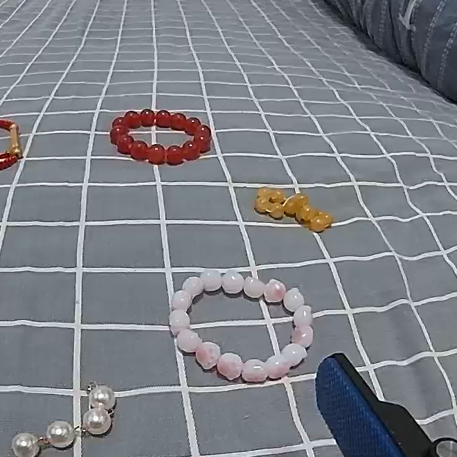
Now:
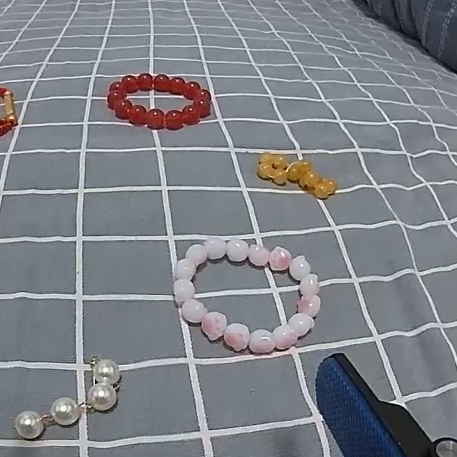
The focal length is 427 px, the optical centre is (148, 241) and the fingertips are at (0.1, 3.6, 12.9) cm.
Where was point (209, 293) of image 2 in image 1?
[204, 323]
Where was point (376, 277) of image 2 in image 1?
[370, 308]
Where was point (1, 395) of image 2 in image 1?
out of view
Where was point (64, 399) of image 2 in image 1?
[59, 423]
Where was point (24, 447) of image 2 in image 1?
out of view
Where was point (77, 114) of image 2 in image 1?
[81, 148]
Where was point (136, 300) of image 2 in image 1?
[133, 329]
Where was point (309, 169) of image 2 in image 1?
[305, 203]
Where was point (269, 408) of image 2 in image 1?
[261, 434]
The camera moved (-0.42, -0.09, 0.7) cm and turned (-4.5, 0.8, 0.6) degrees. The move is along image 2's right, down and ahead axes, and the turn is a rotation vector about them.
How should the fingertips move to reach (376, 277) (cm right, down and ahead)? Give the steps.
Match in image 1: (370, 308)
Lens distortion: significant, but it mostly cancels in the depth
Without the rotation = (370, 308) rotated by (4.5, -0.8, -0.6) degrees = (361, 271)
Disparity in x = 361 - 376 = -15 px
Pixels from centre = 361 - 148 = 213 px
Depth = (focal length × move right - pixels from centre × move ahead) / disparity = (427 × (-0.42) - 213 × 0.7) / (-15) = (-179.34 - 149.1) / (-15) = -328.44 / (-15) = 21.9 cm
Right of the camera ≈ 13.0 cm
Down from the camera ≈ 2.0 cm
Offset = (right, down, depth) - fingertips = (13.0, 2.0, 21.9) - (0.1, 3.6, 12.9) = (12.9, -1.6, 9.0) cm
Would closing now pinch that exact spot? no
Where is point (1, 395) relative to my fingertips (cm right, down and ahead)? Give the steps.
Match in image 1: out of view, so can't triangulate
Depth ≈ 16.8 cm
Right of the camera ≈ -6.3 cm
Down from the camera ≈ 6.6 cm
Offset = (right, down, depth) - fingertips = (-6.3, 6.6, 16.8) - (0.1, 3.6, 12.9) = (-6.4, 3.0, 3.9) cm
Would closing now pinch that exact spot? no
